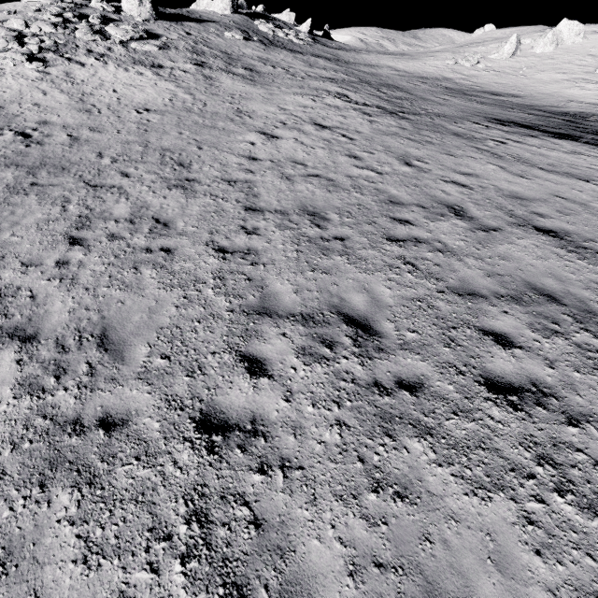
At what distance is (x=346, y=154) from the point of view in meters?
12.0

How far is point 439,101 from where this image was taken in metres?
22.0

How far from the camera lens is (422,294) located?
19.3 ft

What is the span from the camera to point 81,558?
295 cm

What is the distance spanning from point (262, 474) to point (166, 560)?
1157 mm

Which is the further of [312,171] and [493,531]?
[312,171]

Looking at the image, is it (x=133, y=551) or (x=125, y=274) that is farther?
(x=125, y=274)

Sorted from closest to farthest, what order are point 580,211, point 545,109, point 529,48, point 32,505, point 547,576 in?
point 547,576, point 32,505, point 580,211, point 545,109, point 529,48

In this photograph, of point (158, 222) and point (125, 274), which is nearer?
point (125, 274)

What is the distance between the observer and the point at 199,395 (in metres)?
4.24

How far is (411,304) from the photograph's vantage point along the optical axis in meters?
5.67

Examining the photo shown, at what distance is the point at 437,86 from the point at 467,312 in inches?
1354

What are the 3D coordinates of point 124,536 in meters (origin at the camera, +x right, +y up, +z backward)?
(-1.79, -2.44, -3.07)

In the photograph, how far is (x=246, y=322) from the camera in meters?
5.27

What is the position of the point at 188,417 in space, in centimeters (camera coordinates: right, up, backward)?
(-148, -158, -401)

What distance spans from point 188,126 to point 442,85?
29469 mm

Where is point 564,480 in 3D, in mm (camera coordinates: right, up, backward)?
(3094, -2115, -3480)

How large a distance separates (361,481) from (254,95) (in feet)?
71.5

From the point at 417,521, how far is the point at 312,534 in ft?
3.68

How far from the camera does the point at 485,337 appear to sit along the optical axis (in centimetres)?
507

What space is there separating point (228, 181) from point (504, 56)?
48.6 m

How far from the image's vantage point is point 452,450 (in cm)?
371

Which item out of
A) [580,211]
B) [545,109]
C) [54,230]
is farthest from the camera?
[545,109]
